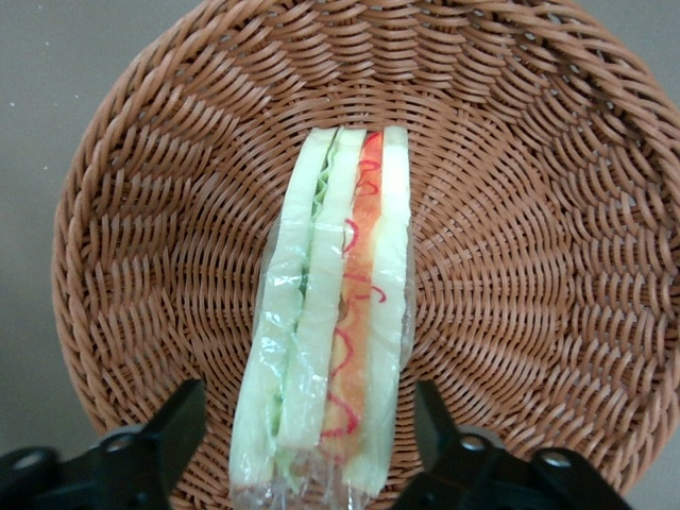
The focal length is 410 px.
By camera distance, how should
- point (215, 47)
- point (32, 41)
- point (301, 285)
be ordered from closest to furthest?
point (301, 285), point (215, 47), point (32, 41)

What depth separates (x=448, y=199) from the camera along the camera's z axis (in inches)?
8.27

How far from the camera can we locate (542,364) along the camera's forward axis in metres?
0.227

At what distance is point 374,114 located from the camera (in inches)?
8.10

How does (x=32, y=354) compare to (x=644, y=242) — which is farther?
(x=32, y=354)

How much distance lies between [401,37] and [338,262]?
4.19 inches

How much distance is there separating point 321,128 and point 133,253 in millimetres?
114

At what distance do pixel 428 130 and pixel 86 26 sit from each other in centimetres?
18.7

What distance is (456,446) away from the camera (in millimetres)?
107

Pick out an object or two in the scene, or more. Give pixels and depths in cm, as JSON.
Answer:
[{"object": "sandwich", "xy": [335, 320], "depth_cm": 13.6}, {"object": "reddish-brown wicker basket", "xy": [148, 223], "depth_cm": 20.7}]

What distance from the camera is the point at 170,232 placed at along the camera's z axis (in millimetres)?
220

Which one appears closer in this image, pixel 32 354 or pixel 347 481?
pixel 347 481

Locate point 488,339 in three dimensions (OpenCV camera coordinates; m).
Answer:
(0.078, 0.042, 0.221)

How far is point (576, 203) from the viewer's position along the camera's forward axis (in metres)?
0.205

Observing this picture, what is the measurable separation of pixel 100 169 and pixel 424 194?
149 mm

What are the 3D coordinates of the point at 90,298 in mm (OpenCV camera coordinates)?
(-118, 18, 192)

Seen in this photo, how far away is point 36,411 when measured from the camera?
0.258 meters

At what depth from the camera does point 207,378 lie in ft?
0.780
